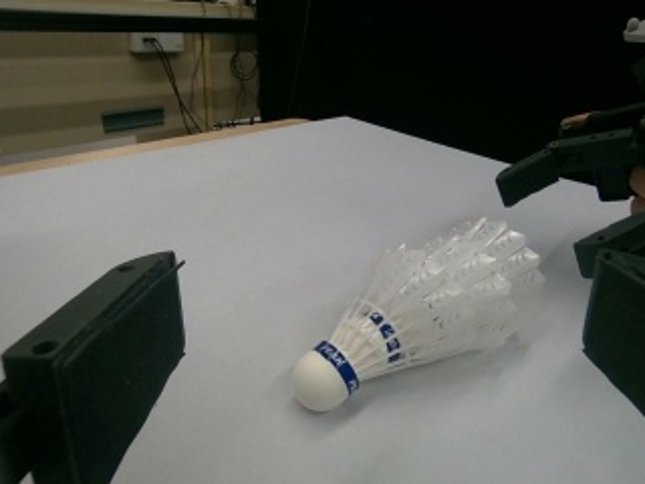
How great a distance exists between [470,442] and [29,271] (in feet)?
0.886

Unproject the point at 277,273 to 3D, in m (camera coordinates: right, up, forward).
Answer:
(-0.029, -0.020, 0.289)

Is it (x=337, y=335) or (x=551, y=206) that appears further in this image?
(x=551, y=206)

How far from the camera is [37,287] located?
0.861 ft

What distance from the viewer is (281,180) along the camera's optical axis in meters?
0.431

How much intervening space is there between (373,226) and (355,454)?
0.206m

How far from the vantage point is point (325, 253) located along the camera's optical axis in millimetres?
314

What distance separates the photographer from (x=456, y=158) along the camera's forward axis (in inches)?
20.78

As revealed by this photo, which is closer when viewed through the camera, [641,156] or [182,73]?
[641,156]

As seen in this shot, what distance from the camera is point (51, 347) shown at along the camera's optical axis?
0.063m

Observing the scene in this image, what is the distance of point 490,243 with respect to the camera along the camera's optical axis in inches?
8.51

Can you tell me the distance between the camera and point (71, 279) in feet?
0.888

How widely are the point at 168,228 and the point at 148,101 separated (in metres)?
1.350

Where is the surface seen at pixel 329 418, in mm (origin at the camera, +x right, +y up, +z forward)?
(3, -77, 190)

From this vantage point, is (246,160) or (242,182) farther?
(246,160)

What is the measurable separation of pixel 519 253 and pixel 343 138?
39.1cm

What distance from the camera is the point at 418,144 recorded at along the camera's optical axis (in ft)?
1.871
